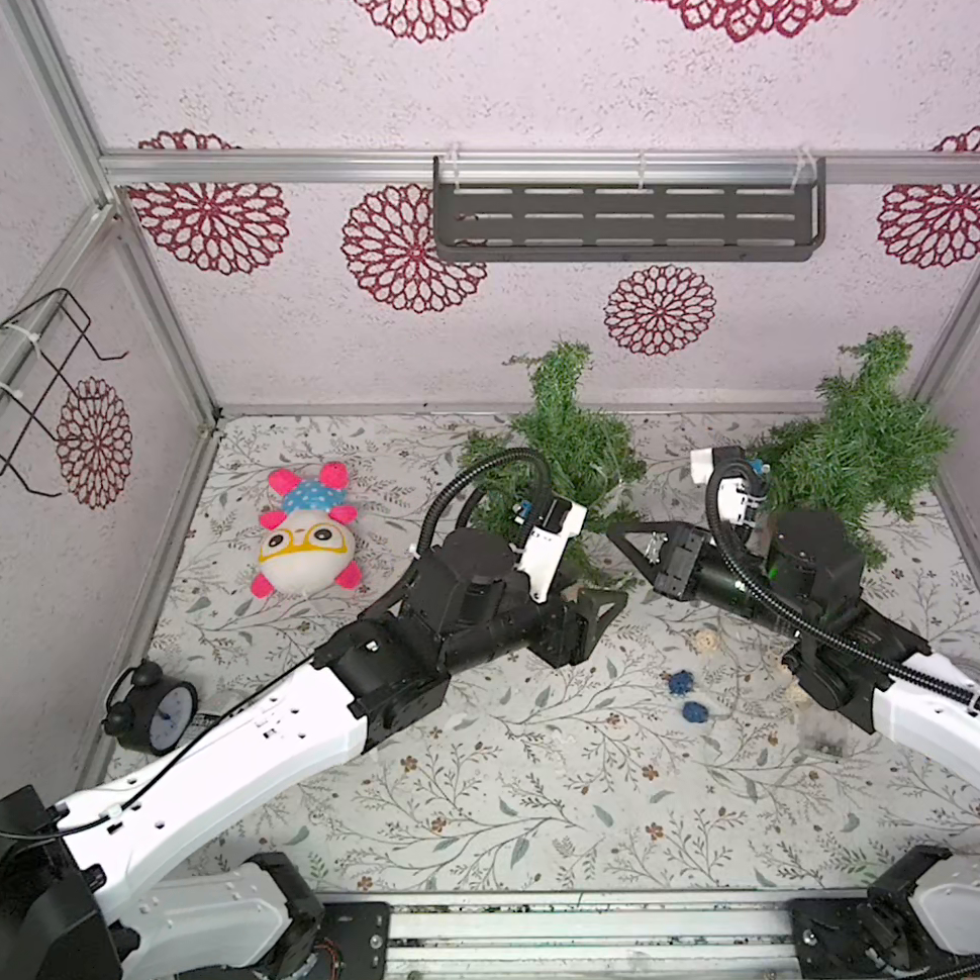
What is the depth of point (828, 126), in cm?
92.8
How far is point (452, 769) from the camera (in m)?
0.87
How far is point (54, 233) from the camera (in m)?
0.90
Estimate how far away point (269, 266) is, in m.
1.08
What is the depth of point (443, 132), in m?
0.93
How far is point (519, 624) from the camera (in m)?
0.63
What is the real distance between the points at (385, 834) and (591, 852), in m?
0.23
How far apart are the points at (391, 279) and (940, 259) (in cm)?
79.2
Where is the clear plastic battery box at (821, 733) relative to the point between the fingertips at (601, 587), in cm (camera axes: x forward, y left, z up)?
15.9, -27.6, -19.6
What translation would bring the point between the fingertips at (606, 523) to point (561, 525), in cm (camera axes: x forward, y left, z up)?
-8.7, 4.8, 0.3
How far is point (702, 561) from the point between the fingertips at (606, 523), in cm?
10.7
